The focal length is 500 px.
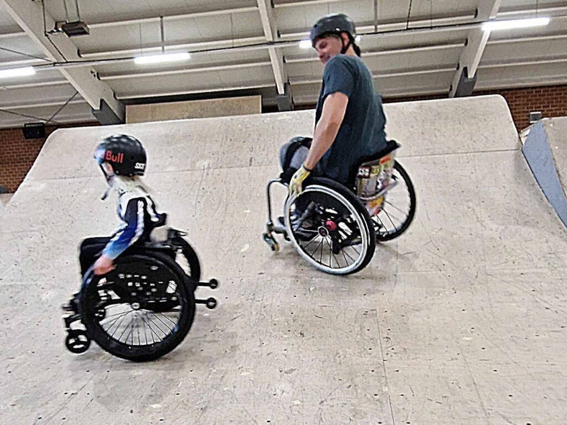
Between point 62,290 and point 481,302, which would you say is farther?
point 62,290

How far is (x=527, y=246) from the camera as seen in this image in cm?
250

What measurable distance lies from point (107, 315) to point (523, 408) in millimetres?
1628

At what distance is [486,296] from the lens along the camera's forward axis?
2141 millimetres

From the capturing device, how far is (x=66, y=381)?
1806 millimetres

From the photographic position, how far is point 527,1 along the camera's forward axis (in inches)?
330

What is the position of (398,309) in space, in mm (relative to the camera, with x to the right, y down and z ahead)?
(485, 408, 2096)

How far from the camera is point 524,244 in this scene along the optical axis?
99.3 inches

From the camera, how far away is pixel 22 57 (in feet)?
30.0

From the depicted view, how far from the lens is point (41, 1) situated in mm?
8094

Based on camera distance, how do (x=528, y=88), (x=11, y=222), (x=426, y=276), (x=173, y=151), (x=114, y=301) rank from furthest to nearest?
(x=528, y=88) > (x=173, y=151) > (x=11, y=222) > (x=426, y=276) > (x=114, y=301)

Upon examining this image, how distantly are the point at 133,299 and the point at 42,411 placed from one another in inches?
18.4

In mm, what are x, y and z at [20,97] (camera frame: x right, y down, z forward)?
(-5678, -2490, 10711)

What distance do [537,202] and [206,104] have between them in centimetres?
830

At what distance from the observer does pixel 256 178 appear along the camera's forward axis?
11.1ft

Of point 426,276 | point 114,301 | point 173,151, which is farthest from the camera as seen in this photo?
point 173,151

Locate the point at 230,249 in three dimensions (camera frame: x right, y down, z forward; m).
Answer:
(-0.29, 0.20, 2.71)

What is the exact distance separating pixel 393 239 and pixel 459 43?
25.6 ft

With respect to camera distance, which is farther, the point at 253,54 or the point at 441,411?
the point at 253,54

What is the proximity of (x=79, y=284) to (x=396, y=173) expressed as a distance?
1821 millimetres

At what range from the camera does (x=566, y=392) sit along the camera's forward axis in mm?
1561

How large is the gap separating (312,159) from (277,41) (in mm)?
6699

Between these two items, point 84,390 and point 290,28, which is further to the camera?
point 290,28
